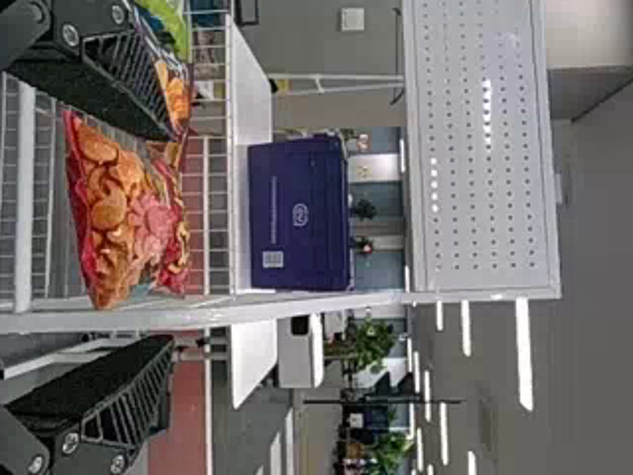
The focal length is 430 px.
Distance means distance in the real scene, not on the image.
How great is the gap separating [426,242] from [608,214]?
2543 mm

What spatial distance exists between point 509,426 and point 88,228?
5.07m

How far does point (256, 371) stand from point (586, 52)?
2.25 meters

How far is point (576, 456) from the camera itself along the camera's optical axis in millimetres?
3035

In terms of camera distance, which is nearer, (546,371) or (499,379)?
(546,371)

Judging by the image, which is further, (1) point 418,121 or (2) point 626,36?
(2) point 626,36

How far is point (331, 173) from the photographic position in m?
1.43

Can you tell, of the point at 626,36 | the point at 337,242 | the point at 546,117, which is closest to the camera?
the point at 546,117

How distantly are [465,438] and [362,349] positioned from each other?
2.41 metres

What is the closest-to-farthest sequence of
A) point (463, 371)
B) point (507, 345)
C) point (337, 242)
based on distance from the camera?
point (337, 242) → point (507, 345) → point (463, 371)

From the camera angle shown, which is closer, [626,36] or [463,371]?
[626,36]

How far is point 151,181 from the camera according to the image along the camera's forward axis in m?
0.43

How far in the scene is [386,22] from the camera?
2305 mm

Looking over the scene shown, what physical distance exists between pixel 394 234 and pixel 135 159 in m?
11.75

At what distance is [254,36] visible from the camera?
2.38m

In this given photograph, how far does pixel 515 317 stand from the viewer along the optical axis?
13.769 ft

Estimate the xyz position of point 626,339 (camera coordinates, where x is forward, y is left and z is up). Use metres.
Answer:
(2.394, -1.806, -0.595)

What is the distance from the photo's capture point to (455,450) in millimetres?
6280

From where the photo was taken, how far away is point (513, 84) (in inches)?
22.78

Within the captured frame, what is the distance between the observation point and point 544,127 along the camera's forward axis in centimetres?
57.4

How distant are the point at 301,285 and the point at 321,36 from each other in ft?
5.09

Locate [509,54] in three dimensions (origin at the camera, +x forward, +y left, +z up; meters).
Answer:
(0.581, -0.269, 0.255)

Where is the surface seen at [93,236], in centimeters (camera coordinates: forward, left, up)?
(36.0, 18.1, 0.1)
